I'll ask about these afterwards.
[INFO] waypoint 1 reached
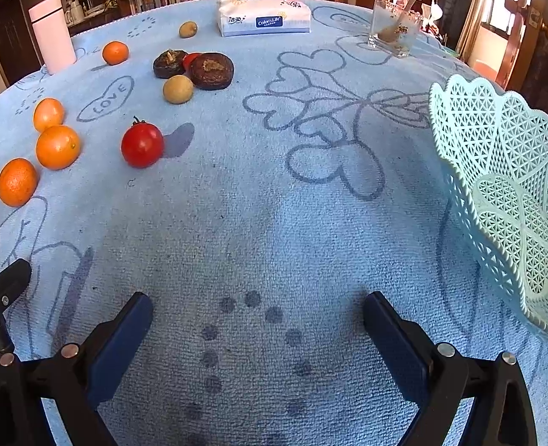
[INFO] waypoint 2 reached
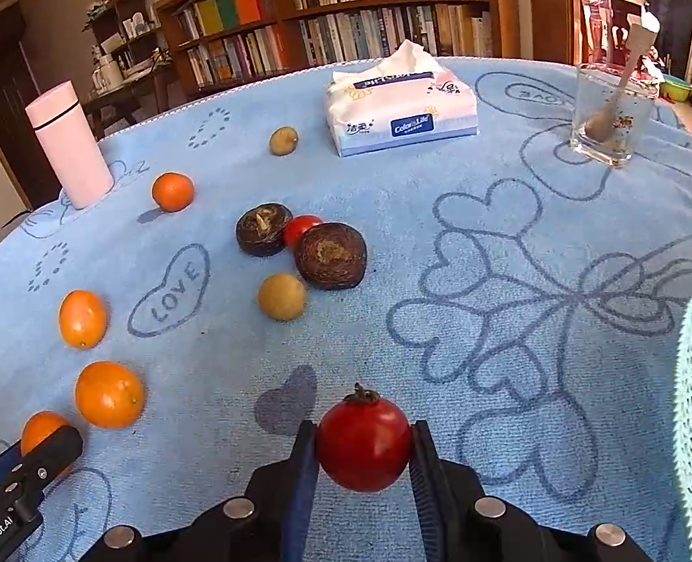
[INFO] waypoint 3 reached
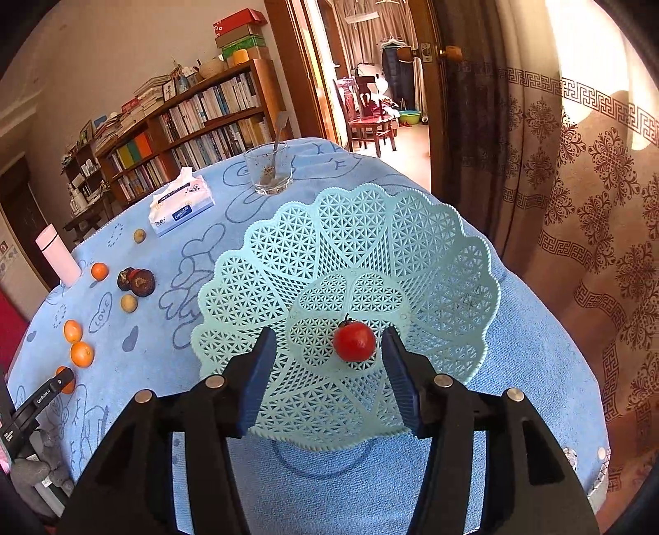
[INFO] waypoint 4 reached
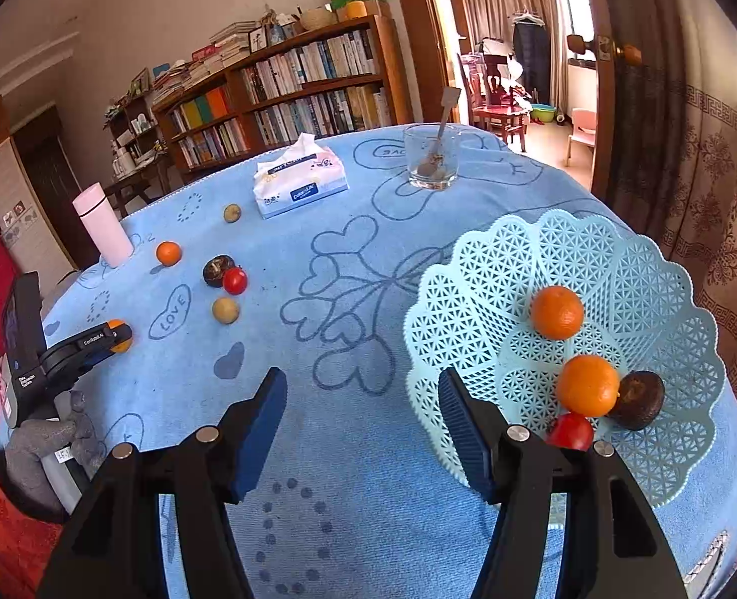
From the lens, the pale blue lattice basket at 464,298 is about 208 millimeters away.
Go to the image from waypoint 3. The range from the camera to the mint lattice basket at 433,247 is 192 millimeters.
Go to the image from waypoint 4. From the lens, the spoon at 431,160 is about 343 millimeters away.
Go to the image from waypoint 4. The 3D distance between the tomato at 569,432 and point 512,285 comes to 120 millimeters.
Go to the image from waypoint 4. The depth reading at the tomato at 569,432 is 130 millimeters.
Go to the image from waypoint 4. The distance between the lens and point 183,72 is 1168 millimeters.
